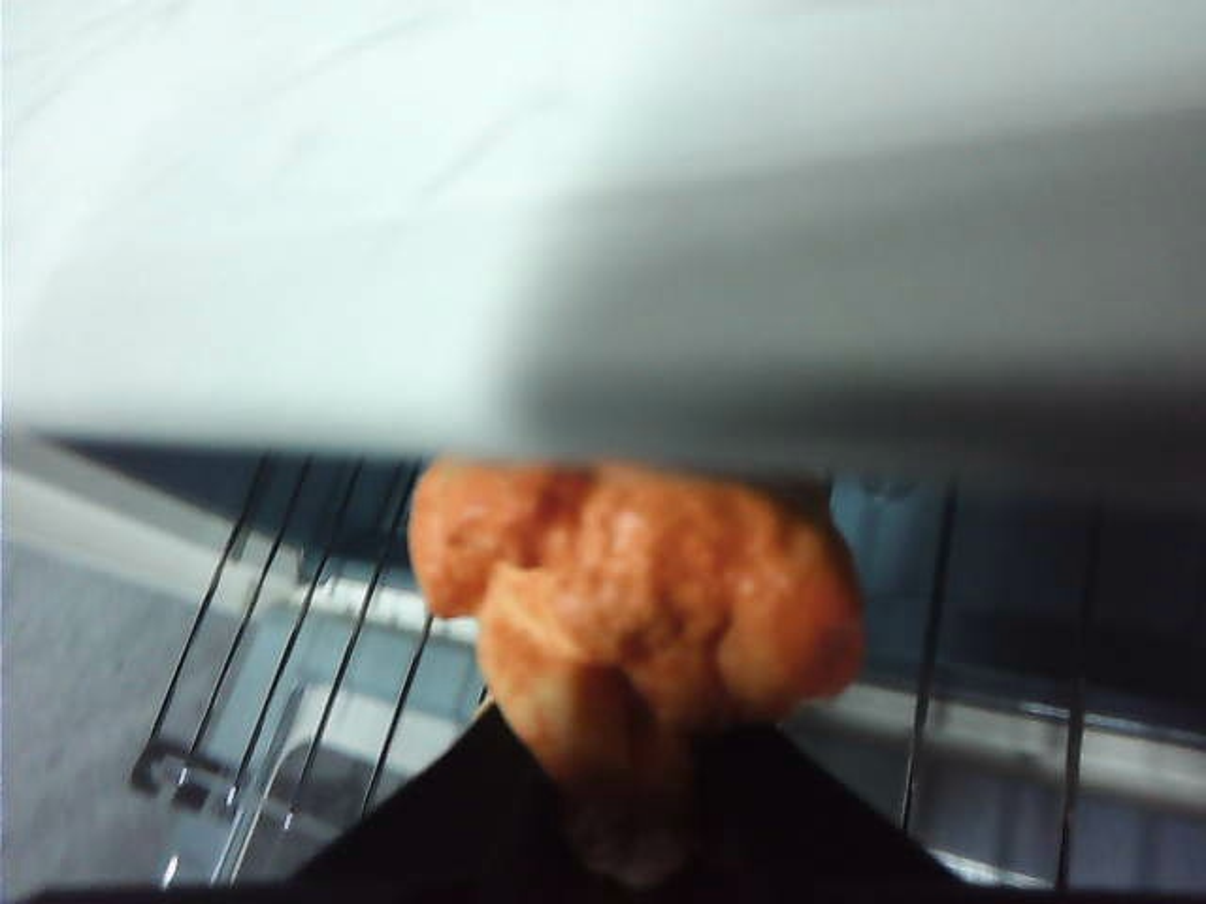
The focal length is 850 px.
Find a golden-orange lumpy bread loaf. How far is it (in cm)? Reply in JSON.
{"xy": [654, 607], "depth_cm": 7.9}
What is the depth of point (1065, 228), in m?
0.069
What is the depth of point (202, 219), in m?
0.111
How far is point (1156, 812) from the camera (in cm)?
15.2
